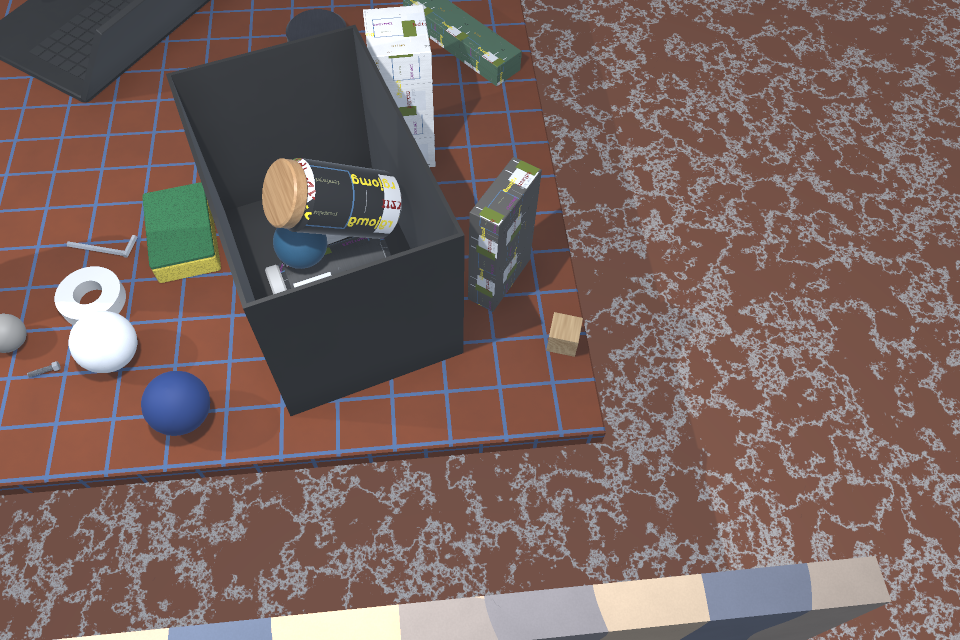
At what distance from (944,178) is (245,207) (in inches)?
67.00

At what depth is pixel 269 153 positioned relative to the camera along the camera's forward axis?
943mm

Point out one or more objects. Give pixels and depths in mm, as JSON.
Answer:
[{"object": "jar", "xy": [331, 198], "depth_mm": 783}]

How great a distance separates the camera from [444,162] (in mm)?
1043

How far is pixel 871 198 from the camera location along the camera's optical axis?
6.200 feet

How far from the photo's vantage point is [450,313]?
81.4 cm

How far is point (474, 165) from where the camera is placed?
1.042 m

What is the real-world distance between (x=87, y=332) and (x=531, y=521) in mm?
894

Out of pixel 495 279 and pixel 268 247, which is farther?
pixel 268 247

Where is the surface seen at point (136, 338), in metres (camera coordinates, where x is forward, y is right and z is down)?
(0.865, -0.371, 0.020)

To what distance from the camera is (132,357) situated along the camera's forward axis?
0.868 metres

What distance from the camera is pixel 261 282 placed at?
938mm

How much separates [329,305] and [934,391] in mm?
1412

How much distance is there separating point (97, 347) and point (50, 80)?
1.564 feet

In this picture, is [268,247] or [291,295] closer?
[291,295]

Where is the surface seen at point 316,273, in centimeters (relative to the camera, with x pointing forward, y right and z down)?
(87.3, -17.8, -5.1)

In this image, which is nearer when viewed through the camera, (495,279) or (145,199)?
(495,279)

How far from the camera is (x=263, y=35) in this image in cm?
115.9
